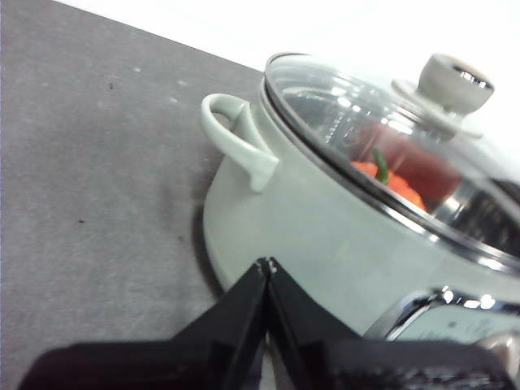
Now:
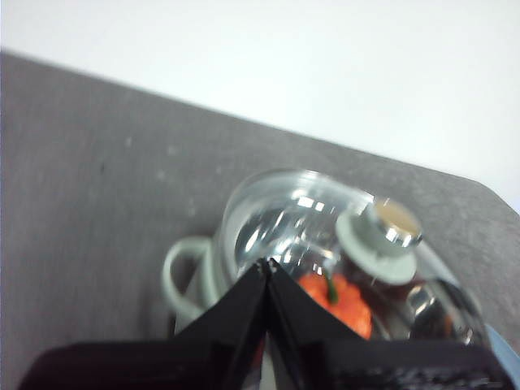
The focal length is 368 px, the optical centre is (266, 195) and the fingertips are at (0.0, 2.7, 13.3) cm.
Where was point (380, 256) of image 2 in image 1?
[447, 110]
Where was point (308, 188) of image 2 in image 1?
[344, 86]
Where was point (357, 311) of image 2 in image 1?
[408, 196]
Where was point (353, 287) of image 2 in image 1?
[399, 178]
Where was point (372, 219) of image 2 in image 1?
[443, 61]
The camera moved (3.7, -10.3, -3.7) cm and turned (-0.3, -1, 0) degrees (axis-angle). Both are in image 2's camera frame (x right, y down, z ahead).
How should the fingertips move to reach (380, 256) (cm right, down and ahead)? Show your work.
In image 1: (447, 110)
Lens distortion: small
Corrected for the turn = (447, 110) rotated by (0.3, 1, 0) degrees = (455, 107)
Shift in y = 107 - 256 = -149 px
Pixels from centre = 107 - 195 = -88 px
Depth = (focal length * move down - pixels from centre * move ahead) / shift = (368 * (-10.3) - (-88) * (-3.7)) / (-149) = (-3790.4 - 325.6) / (-149) = -4116 / (-149) = 27.6 cm
Right of the camera = (x - centre x) * depth / focal length = (380 - 266) * 27.6 / 368 = 8.6 cm
Down from the camera = (y - centre y) * depth / focal length = (256 - 195) * 27.6 / 368 = 4.6 cm
From the fingertips = (right, down, depth) - fingertips = (8.6, 4.6, 27.6) - (0.0, 2.7, 13.3) = (8.6, 1.9, 14.3) cm
Is that point where the fingertips would close? no
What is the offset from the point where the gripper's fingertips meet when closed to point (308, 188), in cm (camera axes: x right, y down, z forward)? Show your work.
In image 1: (344, 86)
Lens distortion: small
Corrected for the turn = (344, 86) rotated by (0.3, 1, 0) degrees = (351, 83)
Shift in y = 83 - 188 = -105 px
Pixels from centre = 83 - 195 = -112 px
Depth = (focal length * move down - pixels from centre * move ahead) / shift = (368 * (-10.3) - (-112) * (-3.7)) / (-105) = (-3790.4 - 414.4) / (-105) = -4204.8 / (-105) = 40.0 cm
Right of the camera = (x - centre x) * depth / focal length = (308 - 266) * 40.0 / 368 = 4.6 cm
Down from the camera = (y - centre y) * depth / focal length = (188 - 195) * 40.0 / 368 = -0.8 cm
From the fingertips = (right, down, depth) - fingertips = (4.6, -0.8, 40.0) - (0.0, 2.7, 13.3) = (4.6, -3.5, 26.7) cm
Is that point where the fingertips would close? no
